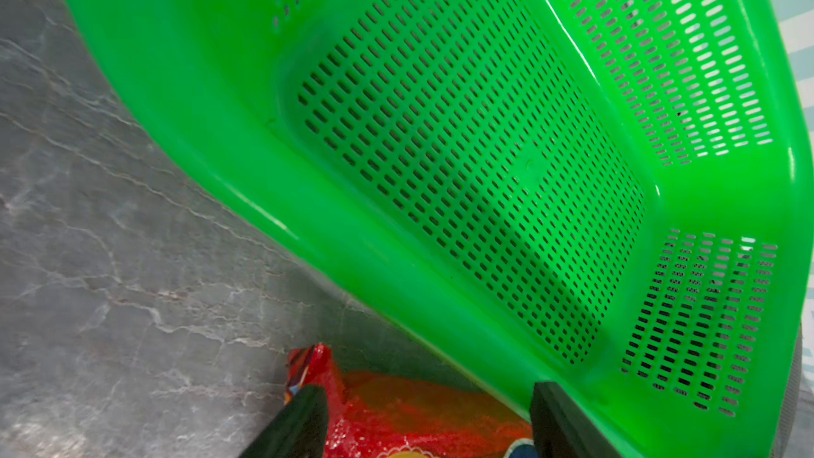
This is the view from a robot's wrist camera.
[request] How much lateral travel brings the tool tip in line with the green basket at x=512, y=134?
[reply] 6.0 cm right.
[request] what in-plane offset gets the end effector aligned with the red candy bag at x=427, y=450 in the wrist cam view
[reply] 0.2 cm right and 6.5 cm down.
[request] How far away does the green basket sit from the point where this was shot?
[reply] 21.4 cm.
[request] In the approach direction, what's the distance between the fingertips and the red candy bag?
[reply] 2.4 cm.
